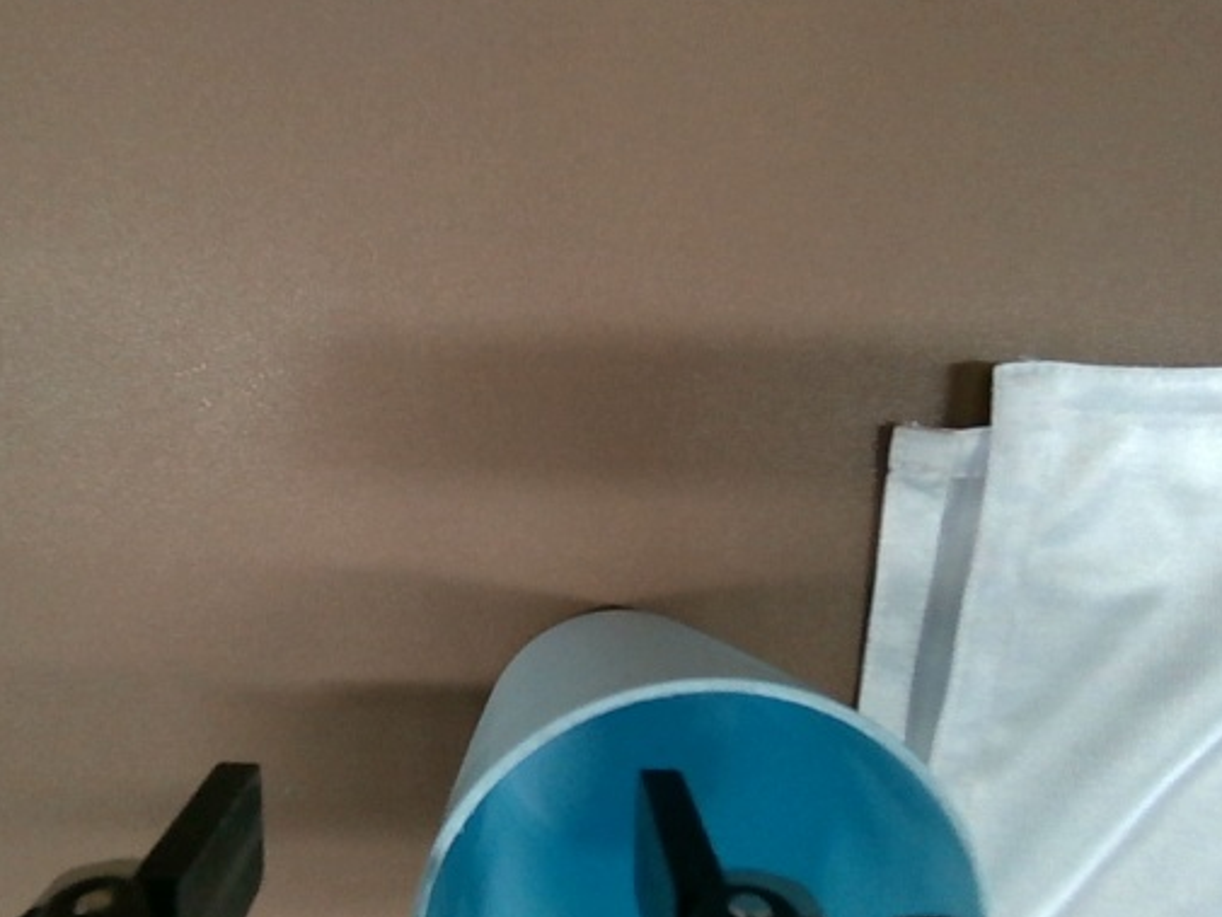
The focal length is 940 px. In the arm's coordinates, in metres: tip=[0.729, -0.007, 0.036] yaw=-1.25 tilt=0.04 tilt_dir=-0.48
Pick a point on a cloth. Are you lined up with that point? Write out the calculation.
Cloth: at (1070, 639)
Going straight down, the gripper lands at: (447, 834)
Error right in the picture ~ 0.133 m
Error up in the picture ~ 0.023 m
Picture right, in the arm's axes = (cos(yaw), sin(yaw)) = (cos(-1.25), sin(-1.25)) = (0.315, -0.949)
Picture up, in the arm's axes = (-sin(yaw), cos(yaw)) = (0.949, 0.315)
Move = error right * picture right + error up * picture up = 0.133 * (0.315, -0.949) + 0.023 * (0.949, 0.315) = (0.064, -0.119) m
Goal = tip + move = (0.729, -0.007) + (0.064, -0.119) = (0.793, -0.126) m
Distance to move = sqrt(0.064**2 + (-0.119)**2) = 0.135 m
Lined up (within 0.02 m)? 0.135 >= 0.02, so no
